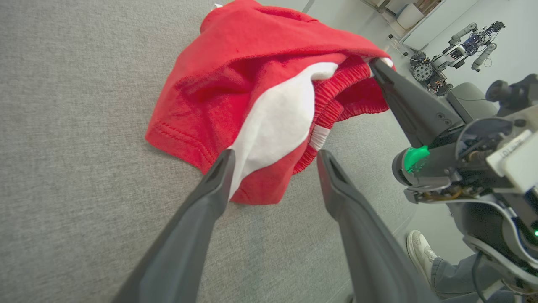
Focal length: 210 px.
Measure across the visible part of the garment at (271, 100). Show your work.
Real size ≈ 11.6 cm
Edge pixels: (191, 44), (325, 138)
Size in pixels = √((325 - 191)² + (138 - 44)²) = 164 px
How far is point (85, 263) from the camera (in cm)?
9.6
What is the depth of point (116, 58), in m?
0.15
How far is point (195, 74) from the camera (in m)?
0.11
